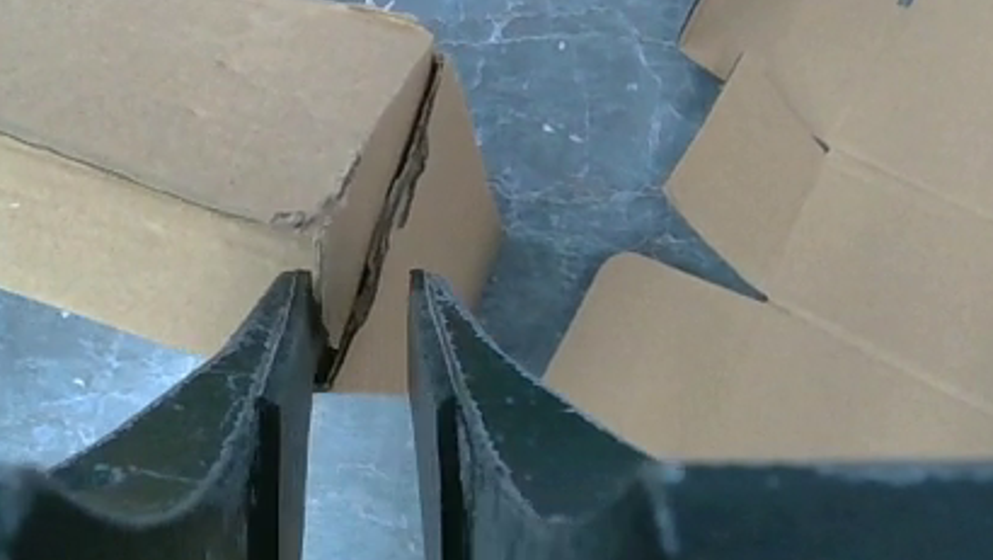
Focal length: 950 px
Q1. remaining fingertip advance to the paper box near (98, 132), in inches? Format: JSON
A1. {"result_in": 1.0}

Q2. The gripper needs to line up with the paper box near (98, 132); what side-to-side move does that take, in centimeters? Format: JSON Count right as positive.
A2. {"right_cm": -4.2}

